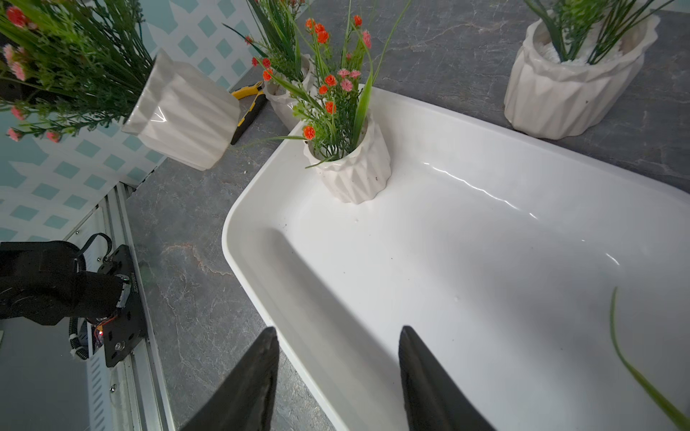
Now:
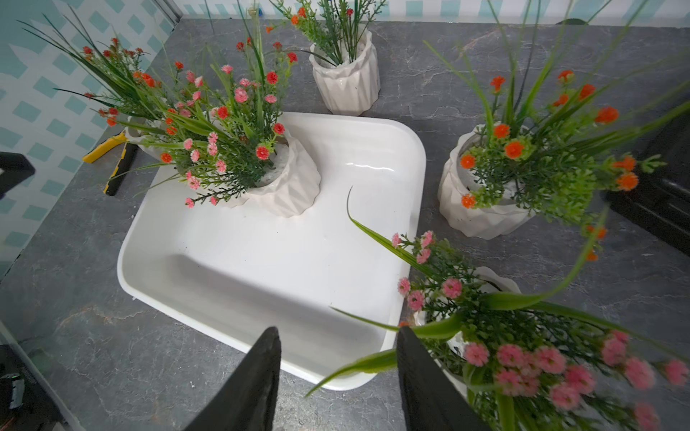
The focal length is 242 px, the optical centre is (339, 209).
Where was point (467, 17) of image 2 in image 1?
out of view
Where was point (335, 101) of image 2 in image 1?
[532, 110]
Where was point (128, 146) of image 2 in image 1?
[258, 98]
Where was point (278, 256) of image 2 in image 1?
[389, 287]
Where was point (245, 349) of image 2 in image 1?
[342, 419]
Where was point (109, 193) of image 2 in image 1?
[231, 142]
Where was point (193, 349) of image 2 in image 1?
hidden
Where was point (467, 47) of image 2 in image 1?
out of view
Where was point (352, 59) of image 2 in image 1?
[593, 55]
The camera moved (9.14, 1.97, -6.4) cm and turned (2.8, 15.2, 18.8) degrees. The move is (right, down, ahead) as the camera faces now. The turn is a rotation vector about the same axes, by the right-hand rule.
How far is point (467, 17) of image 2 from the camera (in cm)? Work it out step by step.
In image 1: out of view, so can't triangulate
Depth by eye ≈ 40.1 cm
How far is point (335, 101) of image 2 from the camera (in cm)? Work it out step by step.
In image 1: (532, 110)
Lens distortion: small, but non-square pixels can throw off triangulation
Depth by eye ≈ 34.5 cm
